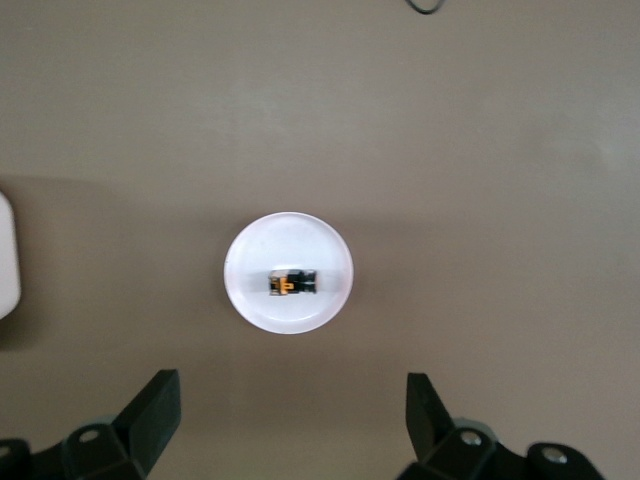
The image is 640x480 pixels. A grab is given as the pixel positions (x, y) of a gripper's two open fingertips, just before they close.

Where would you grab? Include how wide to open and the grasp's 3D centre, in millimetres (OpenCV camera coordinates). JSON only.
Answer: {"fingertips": [[292, 263], [293, 295]], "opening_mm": 51, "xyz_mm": [-44, 56, 573]}

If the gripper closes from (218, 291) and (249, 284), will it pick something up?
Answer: Yes

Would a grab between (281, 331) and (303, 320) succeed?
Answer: No

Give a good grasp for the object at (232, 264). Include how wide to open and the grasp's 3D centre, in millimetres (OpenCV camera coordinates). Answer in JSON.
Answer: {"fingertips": [[331, 272], [360, 270]], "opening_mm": 45, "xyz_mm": [35, 45, 582]}

